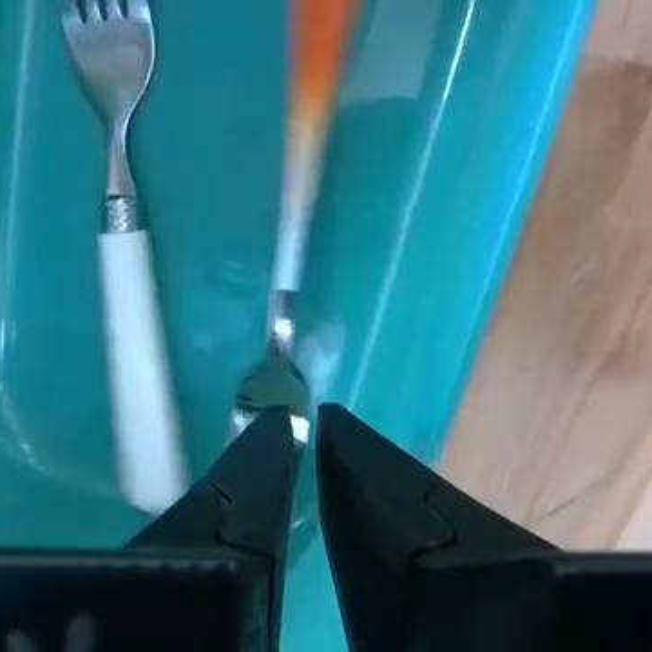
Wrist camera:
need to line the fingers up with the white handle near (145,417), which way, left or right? left
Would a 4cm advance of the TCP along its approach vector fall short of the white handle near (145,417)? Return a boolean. true
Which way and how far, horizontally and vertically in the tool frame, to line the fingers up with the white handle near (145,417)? 4.1cm to the left and 2.5cm down
